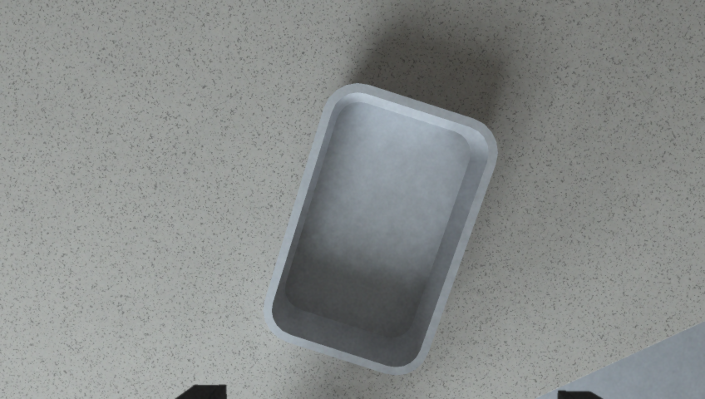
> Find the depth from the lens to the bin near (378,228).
14.0 inches
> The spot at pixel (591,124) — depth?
13.5 inches
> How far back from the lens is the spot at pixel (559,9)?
13.2 inches
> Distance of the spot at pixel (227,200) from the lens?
14.1 inches
